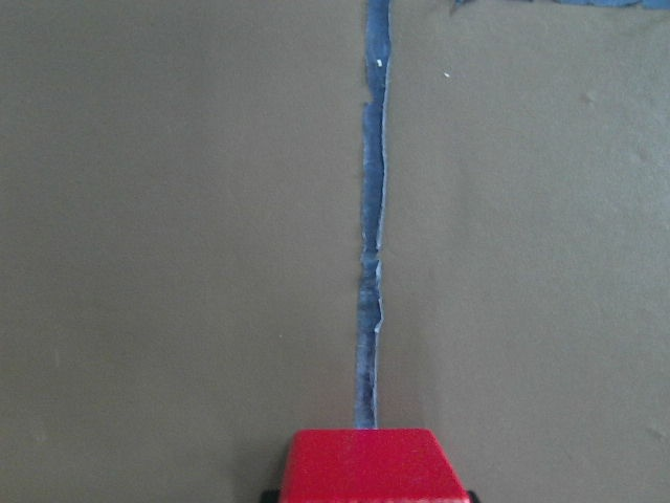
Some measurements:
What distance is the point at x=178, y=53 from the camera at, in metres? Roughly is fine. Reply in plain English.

The estimated depth of the point at x=178, y=53 from the camera is 0.18 m.

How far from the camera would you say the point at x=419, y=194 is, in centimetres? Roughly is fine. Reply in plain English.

The distance from the camera to the point at x=419, y=194 is 18 cm.

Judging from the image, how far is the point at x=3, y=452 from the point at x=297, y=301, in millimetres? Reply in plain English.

A string stretched from the point at x=3, y=452 to the point at x=297, y=301 would measure 115 mm.

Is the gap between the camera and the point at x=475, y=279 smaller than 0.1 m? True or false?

false

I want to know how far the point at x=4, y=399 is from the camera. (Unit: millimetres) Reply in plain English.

In this image, the depth of the point at x=4, y=399 is roughly 170 mm.

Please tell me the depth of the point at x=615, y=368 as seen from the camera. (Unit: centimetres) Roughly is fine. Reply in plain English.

The point at x=615, y=368 lies at roughly 18 cm from the camera.

